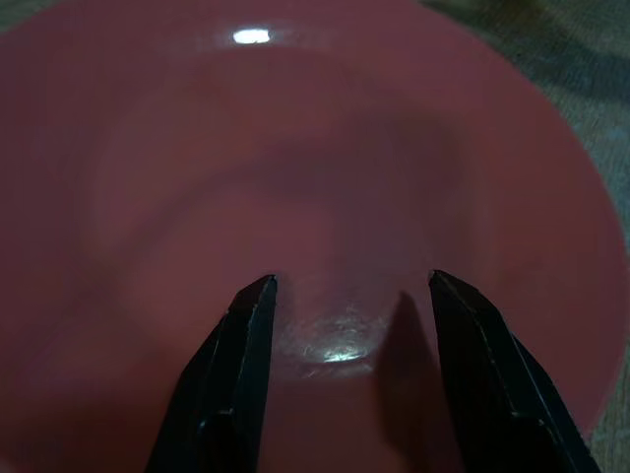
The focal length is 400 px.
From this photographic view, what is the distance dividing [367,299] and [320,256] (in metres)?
0.018

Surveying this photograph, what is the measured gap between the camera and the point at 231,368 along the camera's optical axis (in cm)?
7.2

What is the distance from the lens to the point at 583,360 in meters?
0.104

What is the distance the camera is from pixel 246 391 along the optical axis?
0.075m

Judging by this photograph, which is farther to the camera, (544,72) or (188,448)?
(544,72)

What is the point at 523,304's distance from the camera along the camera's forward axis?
0.116m

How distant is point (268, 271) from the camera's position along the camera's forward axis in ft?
0.377

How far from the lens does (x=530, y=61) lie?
0.626 feet

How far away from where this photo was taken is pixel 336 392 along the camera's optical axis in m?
0.101

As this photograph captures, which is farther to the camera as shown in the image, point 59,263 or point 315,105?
point 315,105

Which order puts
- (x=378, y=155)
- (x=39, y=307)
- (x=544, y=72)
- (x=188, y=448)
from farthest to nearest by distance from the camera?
(x=544, y=72) > (x=378, y=155) > (x=39, y=307) > (x=188, y=448)

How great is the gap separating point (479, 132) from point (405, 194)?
0.038 m

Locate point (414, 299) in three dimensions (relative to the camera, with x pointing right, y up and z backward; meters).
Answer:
(0.028, -0.019, -0.116)

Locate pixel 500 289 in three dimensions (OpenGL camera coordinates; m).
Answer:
(0.054, -0.016, -0.119)

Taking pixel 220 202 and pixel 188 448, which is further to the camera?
pixel 220 202

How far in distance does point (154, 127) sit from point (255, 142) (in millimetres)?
33

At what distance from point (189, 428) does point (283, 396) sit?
0.039 m

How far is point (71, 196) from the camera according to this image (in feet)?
0.370

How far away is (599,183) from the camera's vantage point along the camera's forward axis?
5.17 inches

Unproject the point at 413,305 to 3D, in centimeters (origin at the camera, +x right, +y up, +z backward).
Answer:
(2.7, -2.0, -11.5)

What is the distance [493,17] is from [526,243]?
0.140 m

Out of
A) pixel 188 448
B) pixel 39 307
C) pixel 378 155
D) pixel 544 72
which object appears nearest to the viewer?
pixel 188 448

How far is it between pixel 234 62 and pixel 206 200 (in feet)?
0.191
